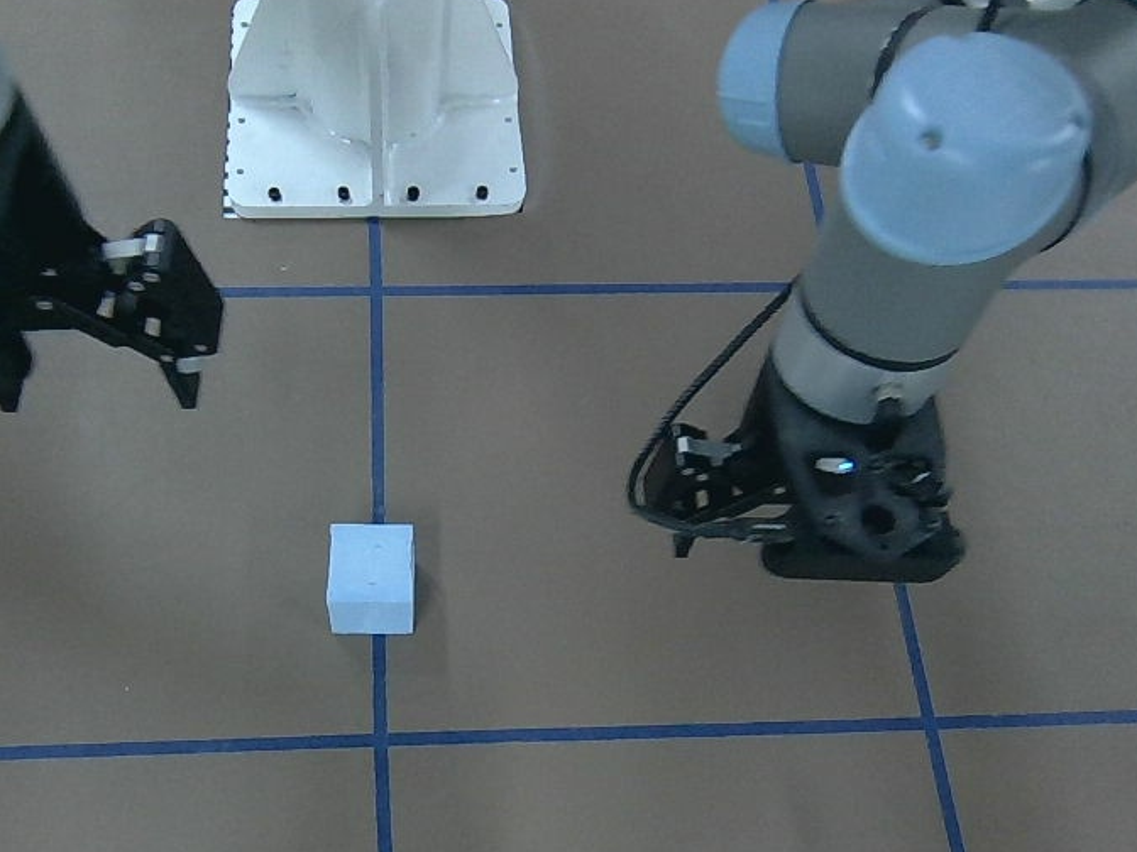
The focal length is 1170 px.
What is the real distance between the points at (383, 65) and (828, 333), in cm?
59.5
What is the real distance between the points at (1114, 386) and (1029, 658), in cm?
28.7
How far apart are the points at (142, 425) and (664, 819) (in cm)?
50.5
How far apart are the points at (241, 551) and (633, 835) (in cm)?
35.8
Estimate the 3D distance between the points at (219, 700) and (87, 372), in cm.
30.9
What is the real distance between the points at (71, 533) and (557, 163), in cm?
54.7
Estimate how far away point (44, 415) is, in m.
0.930
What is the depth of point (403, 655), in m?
0.859
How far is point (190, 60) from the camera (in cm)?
109.5
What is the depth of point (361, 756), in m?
0.825
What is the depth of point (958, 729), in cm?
85.8
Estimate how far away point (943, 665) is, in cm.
88.1
